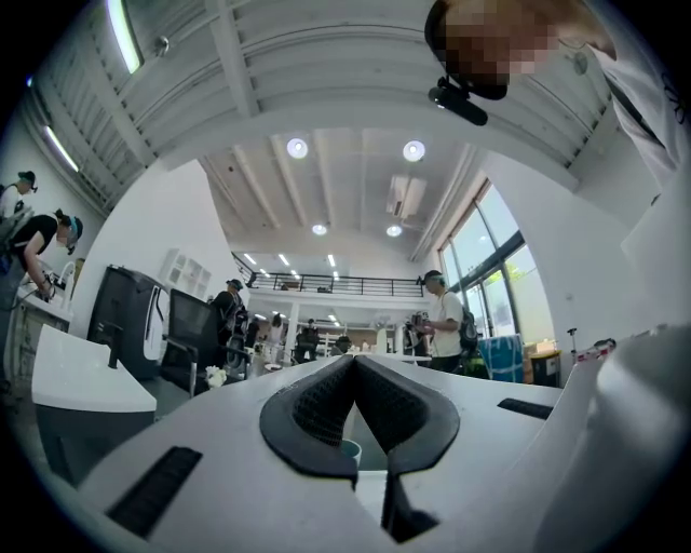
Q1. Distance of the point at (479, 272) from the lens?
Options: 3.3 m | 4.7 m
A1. 3.3 m

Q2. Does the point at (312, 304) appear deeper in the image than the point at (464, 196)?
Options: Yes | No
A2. Yes

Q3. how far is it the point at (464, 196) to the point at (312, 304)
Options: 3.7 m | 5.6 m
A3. 5.6 m

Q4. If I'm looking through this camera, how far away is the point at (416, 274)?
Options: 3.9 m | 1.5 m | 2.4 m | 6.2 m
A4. 6.2 m

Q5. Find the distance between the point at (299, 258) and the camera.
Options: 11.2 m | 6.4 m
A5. 6.4 m

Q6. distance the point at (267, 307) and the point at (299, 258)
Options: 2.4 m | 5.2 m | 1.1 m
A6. 2.4 m

